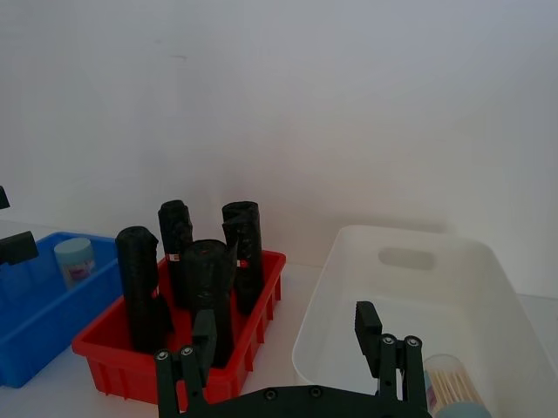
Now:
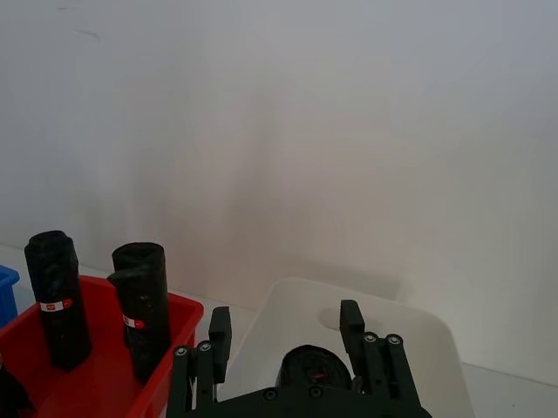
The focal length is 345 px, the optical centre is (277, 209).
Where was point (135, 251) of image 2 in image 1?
[238, 206]
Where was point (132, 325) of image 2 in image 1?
[238, 264]
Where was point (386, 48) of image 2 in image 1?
[412, 33]
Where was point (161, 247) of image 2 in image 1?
[256, 203]
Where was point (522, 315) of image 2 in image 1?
[557, 242]
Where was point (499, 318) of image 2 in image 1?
[536, 247]
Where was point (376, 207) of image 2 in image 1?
[417, 163]
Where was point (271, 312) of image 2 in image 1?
[341, 252]
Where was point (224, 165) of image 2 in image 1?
[289, 145]
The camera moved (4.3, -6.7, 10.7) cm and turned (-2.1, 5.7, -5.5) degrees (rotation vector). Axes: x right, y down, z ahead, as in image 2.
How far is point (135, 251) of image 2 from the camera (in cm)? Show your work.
Match in image 1: (238, 206)
Lens distortion: small
Without the rotation = (238, 206) rotated by (2.1, -5.7, 5.5) degrees = (204, 188)
Disparity in x = 204 - 135 = 69 px
Pixels from centre = 204 - 277 = -73 px
Depth = (focal length · move right - pixels from centre · move ahead) / disparity = (345 · 4.3 - (-73) · 10.7) / 69 = (1483.5 - (-781.1)) / 69 = 2264.6 / 69 = 32.8 cm
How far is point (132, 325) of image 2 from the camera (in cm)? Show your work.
Match in image 1: (238, 264)
Lens distortion: small
Without the rotation = (238, 264) rotated by (2.1, -5.7, 5.5) degrees = (198, 246)
Disparity in y = 246 - 325 = -79 px
Pixels from centre = 246 - 209 = 37 px
Depth = (focal length · move down - pixels from centre · move ahead) / disparity = (345 · (-6.7) - 37 · 10.7) / (-79) = (-2311.5 - 395.9) / (-79) = -2707.4 / (-79) = 34.3 cm
